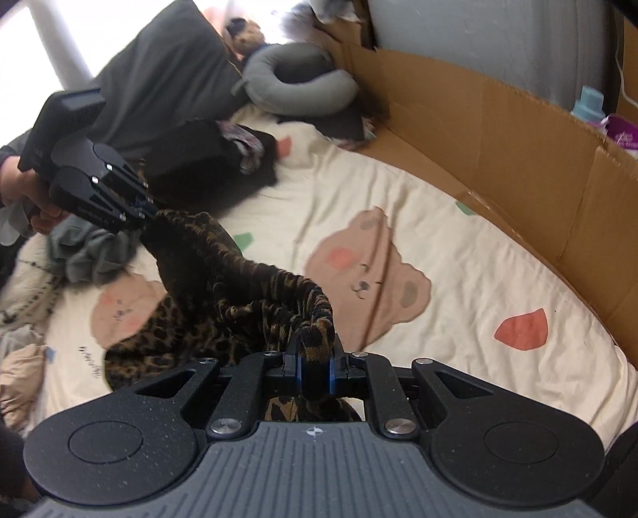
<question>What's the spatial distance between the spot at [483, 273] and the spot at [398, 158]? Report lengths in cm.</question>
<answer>The real-world distance between the spot at [483, 273] and the spot at [398, 158] is approximately 33.7 centimetres.</answer>
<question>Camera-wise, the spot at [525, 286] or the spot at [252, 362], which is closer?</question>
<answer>Depth-wise, of the spot at [525, 286] and the spot at [252, 362], the nearer is the spot at [252, 362].</answer>
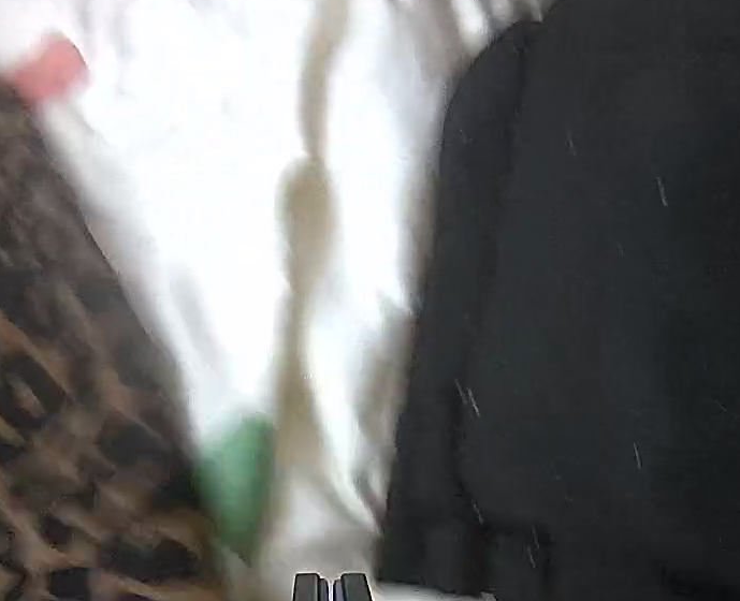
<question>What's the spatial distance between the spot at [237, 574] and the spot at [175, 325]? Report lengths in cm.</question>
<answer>The real-world distance between the spot at [237, 574] and the spot at [175, 325] is approximately 8.5 centimetres.</answer>
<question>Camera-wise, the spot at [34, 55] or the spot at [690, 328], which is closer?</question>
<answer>Depth-wise, of the spot at [34, 55] and the spot at [690, 328], the nearer is the spot at [690, 328].</answer>
